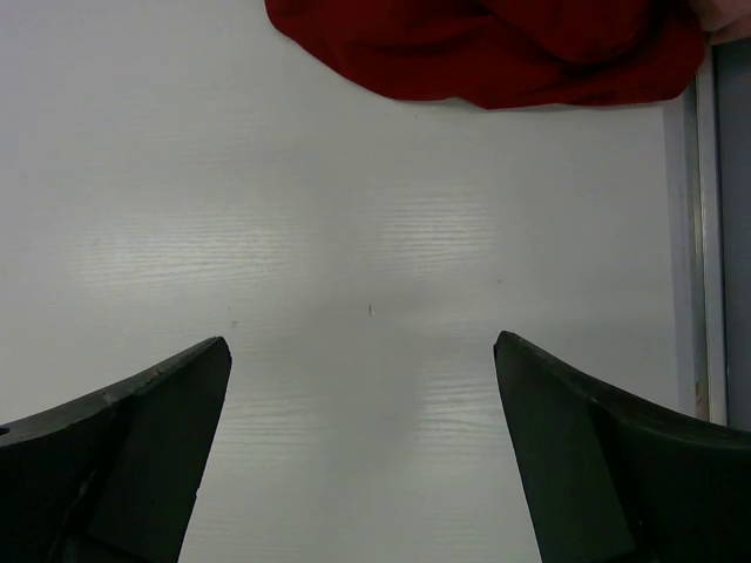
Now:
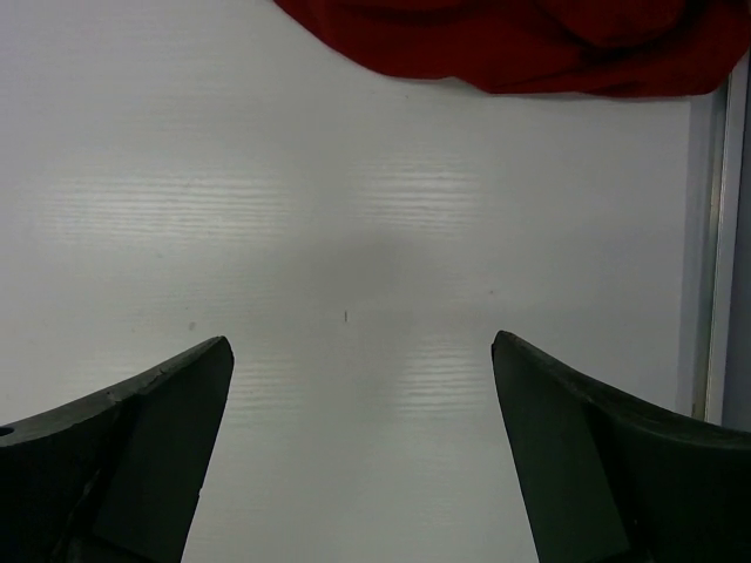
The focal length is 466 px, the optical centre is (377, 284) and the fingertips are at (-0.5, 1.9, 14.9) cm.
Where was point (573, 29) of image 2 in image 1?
[551, 51]
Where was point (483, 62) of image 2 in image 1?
[479, 83]
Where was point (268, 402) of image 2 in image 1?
[292, 419]
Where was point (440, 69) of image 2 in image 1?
[443, 91]
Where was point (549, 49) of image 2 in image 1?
[533, 68]
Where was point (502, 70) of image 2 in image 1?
[496, 89]
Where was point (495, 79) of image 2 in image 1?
[490, 96]
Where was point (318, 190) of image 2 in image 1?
[336, 210]
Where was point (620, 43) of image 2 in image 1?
[592, 60]
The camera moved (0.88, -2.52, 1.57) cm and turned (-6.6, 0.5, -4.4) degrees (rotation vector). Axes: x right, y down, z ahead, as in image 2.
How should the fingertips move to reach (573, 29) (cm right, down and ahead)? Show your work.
In image 1: (551, 51)
Lens distortion: small
Without the rotation = (551, 51) rotated by (6.6, -0.5, 4.4) degrees = (578, -4)
Disparity in y = -4 - 29 = -33 px
Pixels from centre = -4 - 284 = -288 px
Depth = (focal length * move down - pixels from centre * move ahead) / disparity = (466 * (-2.52) - (-288) * 1.57) / (-33) = (-1174.32 - (-452.16)) / (-33) = -722.16 / (-33) = 21.9 cm
Right of the camera ~ 9.3 cm
Down from the camera ~ -12.2 cm
From the fingertips = (right, down, depth) - fingertips = (9.3, -12.2, 21.9) - (-0.5, 1.9, 14.9) = (9.8, -14.1, 7.0) cm
Is that point where the fingertips would close? no
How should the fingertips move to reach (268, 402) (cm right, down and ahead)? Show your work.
In image 1: (292, 419)
Lens distortion: small
Without the rotation = (292, 419) rotated by (6.6, -0.5, 4.4) degrees = (282, 356)
Disparity in y = 356 - 402 = -46 px
Pixels from centre = 356 - 284 = 72 px
Depth = (focal length * move down - pixels from centre * move ahead) / disparity = (466 * (-2.52) - 72 * 1.57) / (-46) = (-1174.32 - 113.04) / (-46) = -1287.36 / (-46) = 28.0 cm
Right of the camera = (x - centre x) * depth / focal length = (268 - 377) * 28.0 / 466 = -6.5 cm
Down from the camera = (y - centre y) * depth / focal length = (402 - 284) * 28.0 / 466 = 7.1 cm
From the fingertips = (right, down, depth) - fingertips = (-6.5, 7.1, 28.0) - (-0.5, 1.9, 14.9) = (-6.0, 5.2, 13.1) cm
Is that point where the fingertips would close? no
